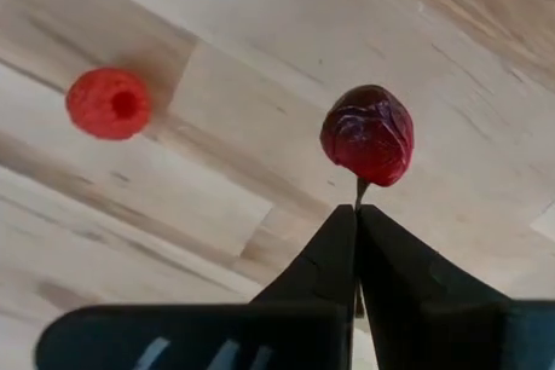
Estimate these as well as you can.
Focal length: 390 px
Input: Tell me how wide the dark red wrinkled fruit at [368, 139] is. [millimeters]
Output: Around 24 mm.
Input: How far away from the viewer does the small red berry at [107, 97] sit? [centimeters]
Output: Around 11.6 cm.
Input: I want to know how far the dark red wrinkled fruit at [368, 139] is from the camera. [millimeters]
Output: Around 102 mm.
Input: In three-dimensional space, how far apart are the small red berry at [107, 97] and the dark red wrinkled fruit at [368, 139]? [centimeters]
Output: Around 7.8 cm.
